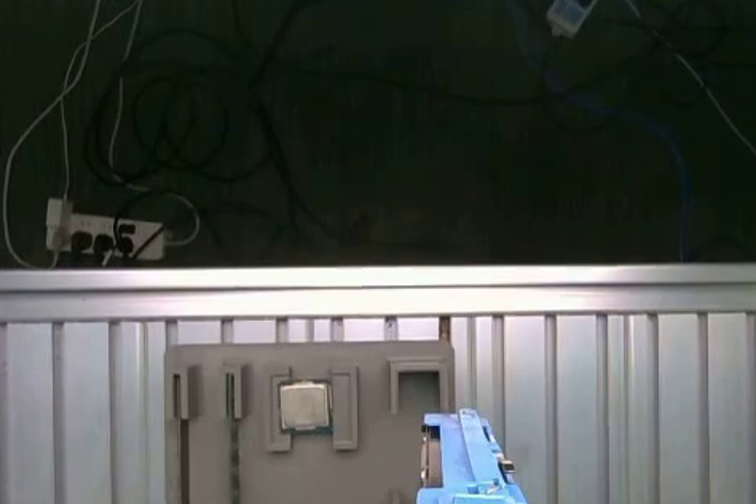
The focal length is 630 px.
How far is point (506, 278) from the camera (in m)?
0.471
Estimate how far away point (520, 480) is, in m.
0.471
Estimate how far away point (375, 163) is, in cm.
128.4
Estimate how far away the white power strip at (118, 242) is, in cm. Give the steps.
Real size ≈ 23.3 cm
Opposite edges: (45, 225), (163, 253)
Apparent size = √((163 - 45)² + (253 - 225)²) = 121 px
Depth = focal length · real size / apparent size = 630 · 23.3 / 121 = 121.3 cm
